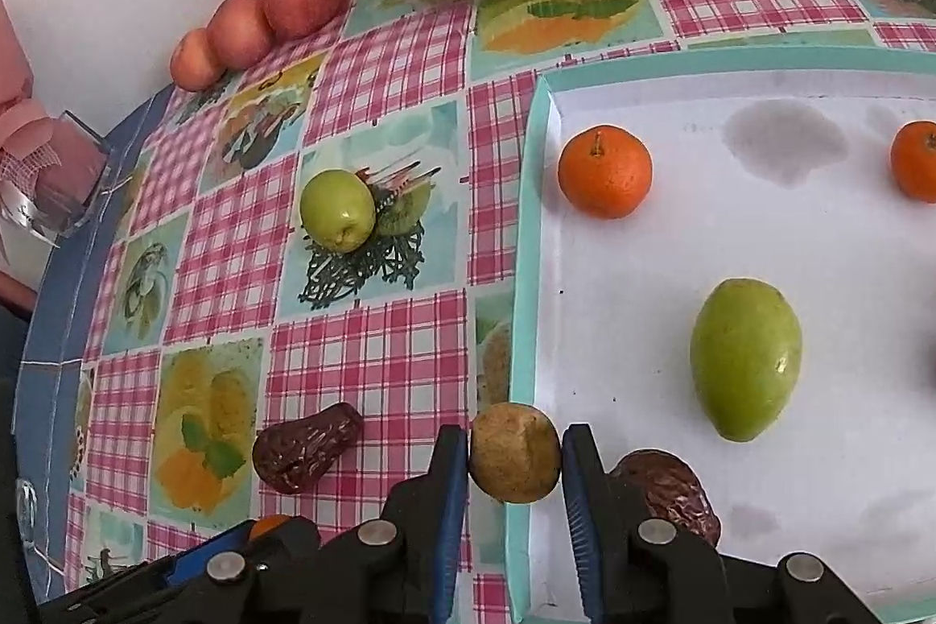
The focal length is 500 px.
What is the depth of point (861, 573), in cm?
12.7
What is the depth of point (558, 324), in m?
0.201
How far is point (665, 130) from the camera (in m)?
0.215
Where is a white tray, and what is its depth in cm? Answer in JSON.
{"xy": [888, 481], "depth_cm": 13.5}
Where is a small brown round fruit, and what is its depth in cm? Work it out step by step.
Pixel: (513, 436)
Opposite edges: (515, 403), (515, 502)
Apparent size = 502 − 403 = 99 px
Real size ≈ 2.4 cm
Depth = focal length × real size ÷ apparent size = 500 × 2.4 ÷ 99 = 12.1 cm
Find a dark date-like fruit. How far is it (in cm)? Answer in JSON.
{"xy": [294, 451], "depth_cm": 19.4}
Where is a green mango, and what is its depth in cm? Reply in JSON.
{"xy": [745, 342], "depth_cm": 14.1}
